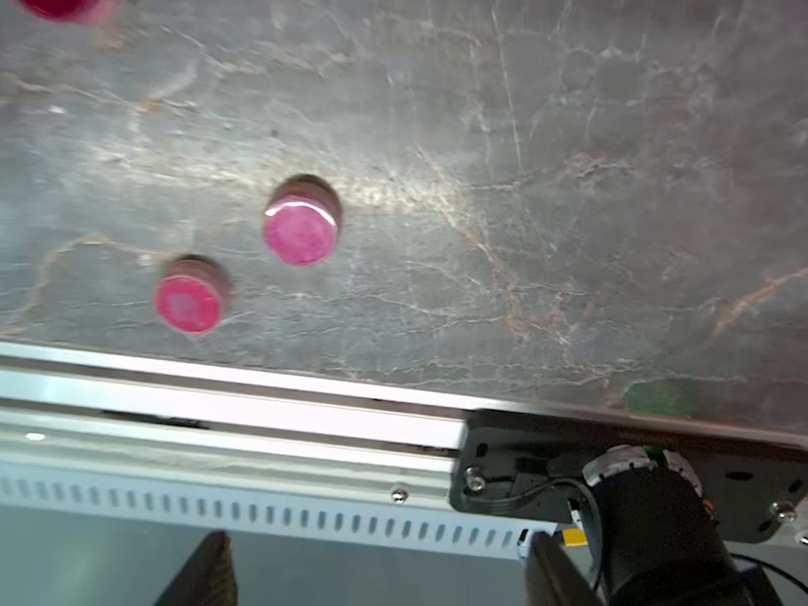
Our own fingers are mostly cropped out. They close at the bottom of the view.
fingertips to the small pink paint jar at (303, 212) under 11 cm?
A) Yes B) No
B
